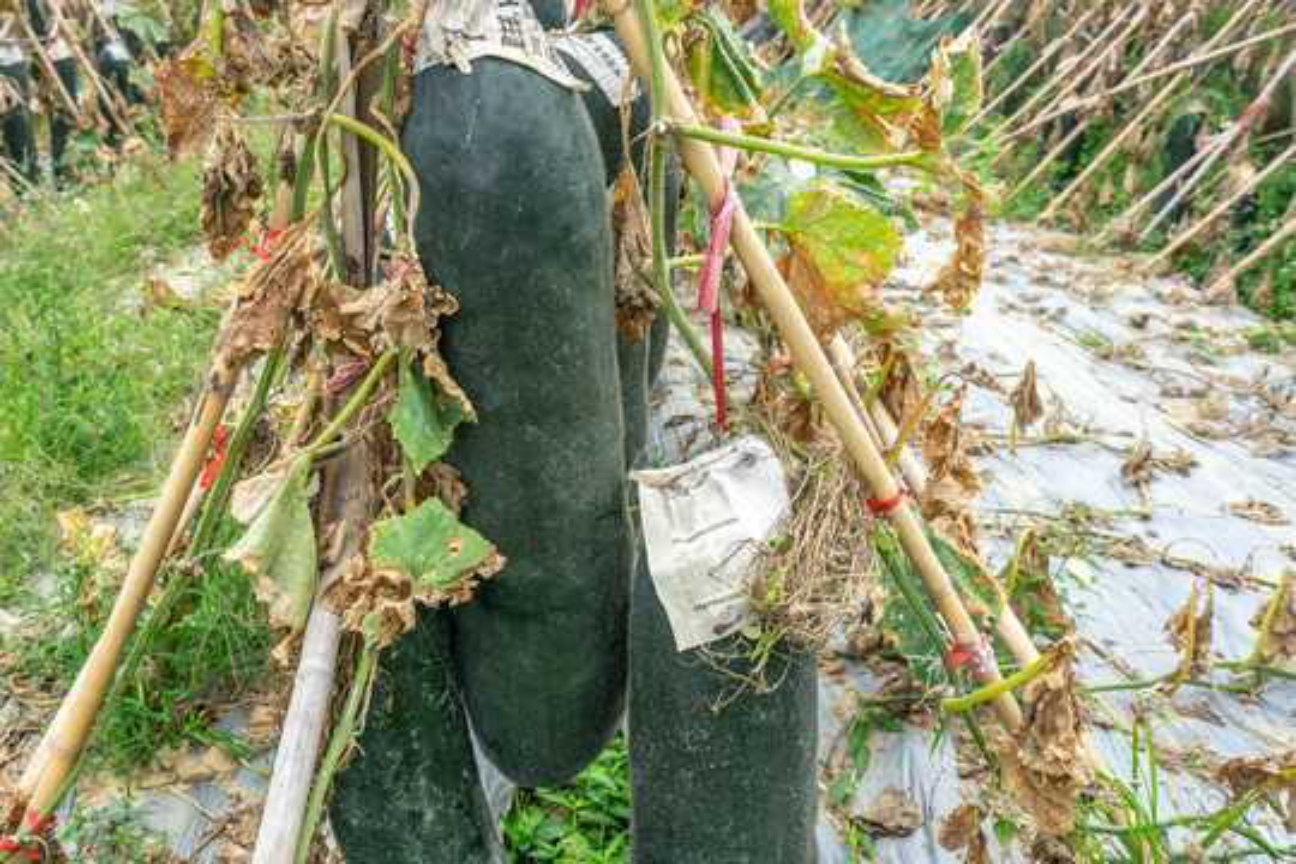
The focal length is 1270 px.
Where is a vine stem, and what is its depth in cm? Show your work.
Position in the image: (795, 150)
Edge pixels: (666, 128), (922, 166)
Span in pixels = sqrt((922 - 666)^2 + (166 - 128)^2) = 259 px
True span ≈ 19.9 cm
Distance from the camera = focal length * true span / span in pixels = 1270 * 19.9 / 259 = 97.6 cm
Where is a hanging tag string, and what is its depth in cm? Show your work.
Position in the image: (716, 267)
Edge pixels: (721, 430), (726, 116)
Span in pixels = sqrt((726 - 721)^2 + (430 - 116)^2) = 314 px
True span ≈ 25.3 cm
Distance from the camera = focal length * true span / span in pixels = 1270 * 25.3 / 314 = 102.3 cm
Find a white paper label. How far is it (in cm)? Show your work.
Position in the image: (709, 534)
Edge pixels: (680, 649), (735, 440)
Span in pixels = sqrt((735 - 680)^2 + (649 - 440)^2) = 216 px
True span ≈ 18.2 cm
Distance from the camera = focal length * true span / span in pixels = 1270 * 18.2 / 216 = 107.0 cm
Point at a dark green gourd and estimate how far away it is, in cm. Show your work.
Position in the image: (534, 404)
Edge pixels: (490, 58), (562, 778)
Span in pixels = sqrt((562 - 490)^2 + (778 - 58)^2) = 724 px
True span ≈ 61.8 cm
Distance from the camera = focal length * true span / span in pixels = 1270 * 61.8 / 724 = 108.4 cm
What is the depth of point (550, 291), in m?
1.05
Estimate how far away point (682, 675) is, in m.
1.10
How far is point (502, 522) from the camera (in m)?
1.11
